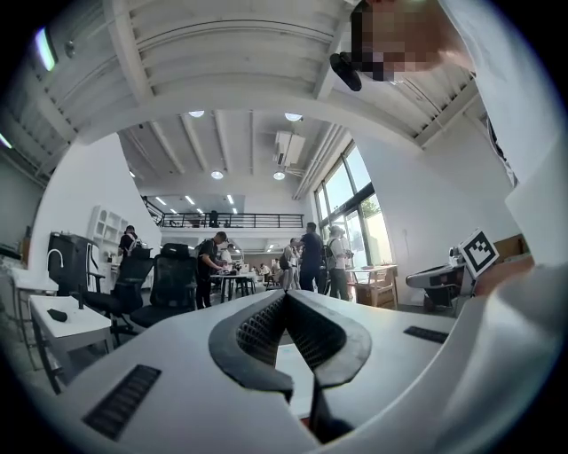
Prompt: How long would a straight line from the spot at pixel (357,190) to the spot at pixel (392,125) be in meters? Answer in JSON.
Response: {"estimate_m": 2.71}

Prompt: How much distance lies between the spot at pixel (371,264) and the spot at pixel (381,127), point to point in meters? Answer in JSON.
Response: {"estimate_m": 3.30}

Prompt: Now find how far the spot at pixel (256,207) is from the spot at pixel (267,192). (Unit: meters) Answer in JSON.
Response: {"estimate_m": 1.09}

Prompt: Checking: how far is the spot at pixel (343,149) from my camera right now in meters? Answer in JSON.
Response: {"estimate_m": 4.34}

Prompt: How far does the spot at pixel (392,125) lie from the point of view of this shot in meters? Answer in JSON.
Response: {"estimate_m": 1.35}

